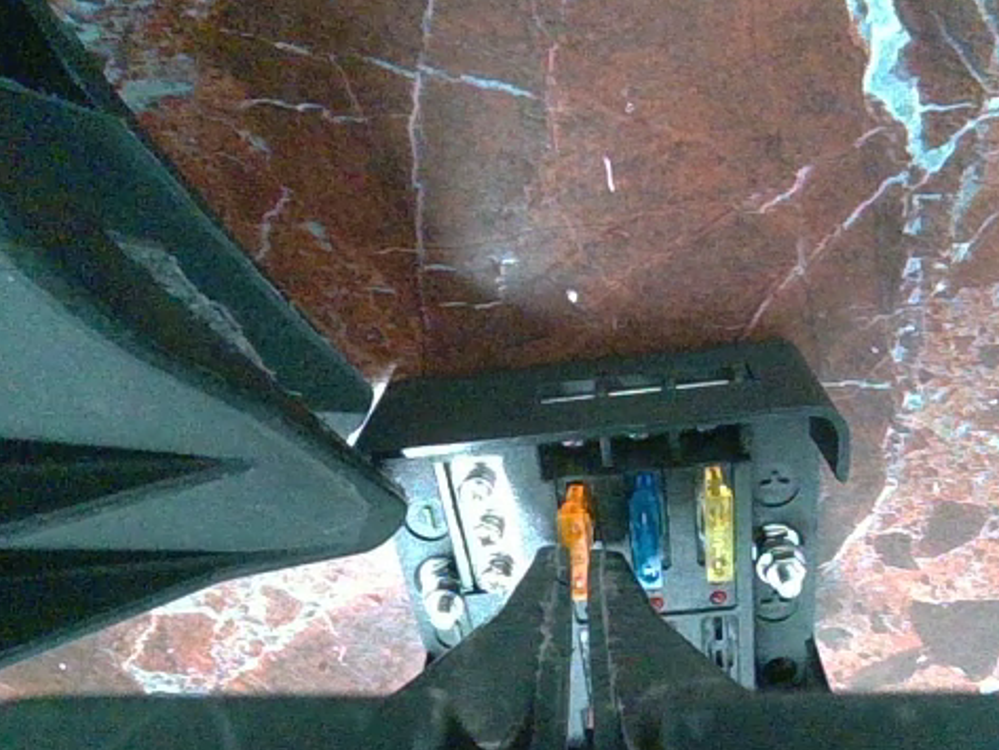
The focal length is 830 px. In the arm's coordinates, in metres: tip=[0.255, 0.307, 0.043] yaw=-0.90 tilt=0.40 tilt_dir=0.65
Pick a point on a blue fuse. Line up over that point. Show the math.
Blue fuse: at (647, 501)
Going straight down, the gripper lands at: (556, 561)
Error right in the image ≈ 0.016 m
Error up in the image ≈ 0.010 m
Image right, in the arm's axes = (cos(yaw), sin(yaw)) = (cos(-0.90), sin(-0.90)) = (0.622, -0.783)
Image up, in the arm's axes = (-sin(yaw), cos(yaw)) = (0.783, 0.622)
Move = error right * image right + error up * image up = 0.016 * (0.622, -0.783) + 0.010 * (0.783, 0.622) = (0.018, -0.006) m
Target = tip + move = (0.255, 0.307) + (0.018, -0.006) = (0.273, 0.301) m
Distance to move = sqrt(0.018^2 + (-0.006)^2) = 0.019 m
Lined up before moving (within 0.02 m)? 0.019 < 0.02, so yes
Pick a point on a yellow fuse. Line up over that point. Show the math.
Yellow fuse: at (717, 497)
Going straight down, the gripper lands at: (556, 561)
Error right in the image ≈ 0.029 m
Error up in the image ≈ 0.012 m
Image right, in the arm's axes = (cos(yaw), sin(yaw)) = (cos(-0.90), sin(-0.90)) = (0.622, -0.783)
Image up, in the arm's axes = (-sin(yaw), cos(yaw)) = (0.783, 0.622)
Move = error right * image right + error up * image up = 0.029 * (0.622, -0.783) + 0.012 * (0.783, 0.622) = (0.027, -0.015) m
Target = tip + move = (0.255, 0.307) + (0.027, -0.015) = (0.282, 0.292) m
Distance to move = sqrt(0.027^2 + (-0.015)^2) = 0.031 m
Lined up before moving (within 0.02 m)? 0.031 >= 0.02, so no
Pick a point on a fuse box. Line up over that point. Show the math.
Fuse box: at (679, 463)
Going straight down, the gripper lands at: (556, 561)
Error right in the image ≈ 0.021 m
Error up in the image ≈ 0.017 m
Image right, in the arm's axes = (cos(yaw), sin(yaw)) = (cos(-0.90), sin(-0.90)) = (0.622, -0.783)
Image up, in the arm's axes = (-sin(yaw), cos(yaw)) = (0.783, 0.622)
Move = error right * image right + error up * image up = 0.021 * (0.622, -0.783) + 0.017 * (0.783, 0.622) = (0.026, -0.006) m
Target = tip + move = (0.255, 0.307) + (0.026, -0.006) = (0.281, 0.301) m
Distance to move = sqrt(0.026^2 + (-0.006)^2) = 0.027 m
Lined up before moving (within 0.02 m)? 0.027 >= 0.02, so no
